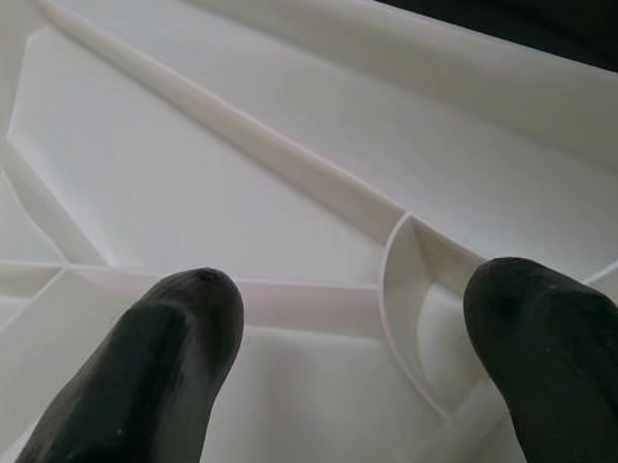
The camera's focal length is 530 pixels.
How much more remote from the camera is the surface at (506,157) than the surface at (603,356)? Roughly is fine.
6 cm
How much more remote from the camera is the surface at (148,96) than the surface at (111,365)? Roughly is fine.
14 cm
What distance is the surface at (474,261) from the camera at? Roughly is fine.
12 cm
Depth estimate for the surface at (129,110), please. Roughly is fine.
21 cm
